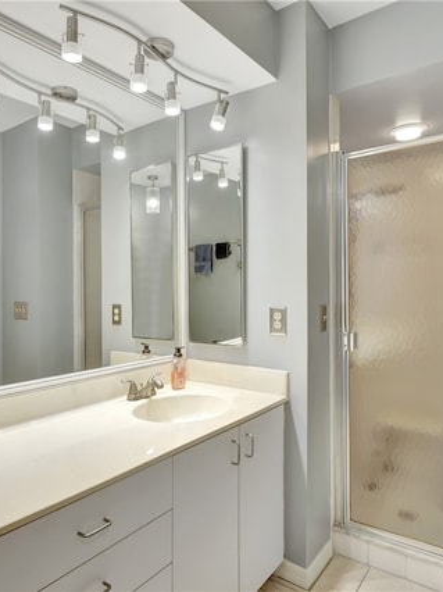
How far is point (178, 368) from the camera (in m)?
1.890
